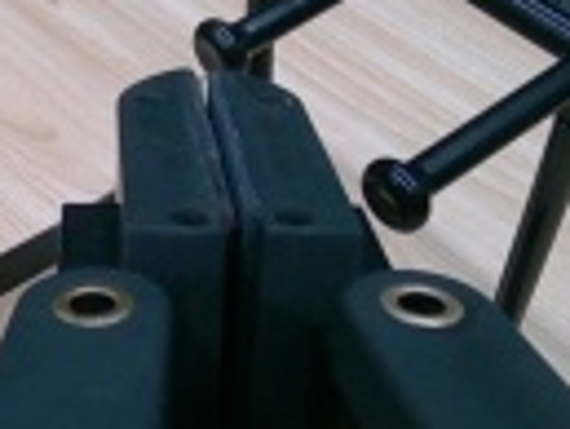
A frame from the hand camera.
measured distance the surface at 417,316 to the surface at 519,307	0.161 m
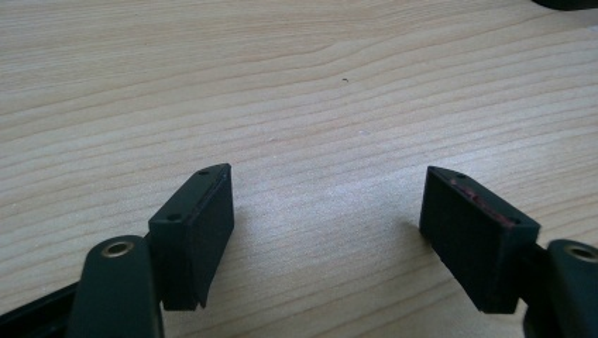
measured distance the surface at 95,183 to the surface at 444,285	0.135 m
